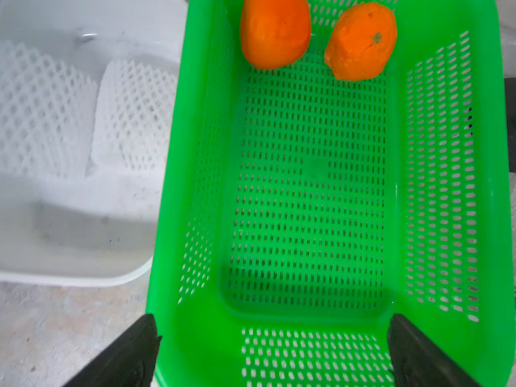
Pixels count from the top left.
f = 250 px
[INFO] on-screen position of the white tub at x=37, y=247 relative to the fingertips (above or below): Above
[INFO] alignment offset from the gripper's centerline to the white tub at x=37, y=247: Left by 21.9 centimetres, down by 6.9 centimetres
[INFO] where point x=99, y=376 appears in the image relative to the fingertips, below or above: Below
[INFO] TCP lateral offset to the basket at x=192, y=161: Left by 5.7 centimetres
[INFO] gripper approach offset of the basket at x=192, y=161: 10.7 centimetres
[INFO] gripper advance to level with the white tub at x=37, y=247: 12.1 centimetres
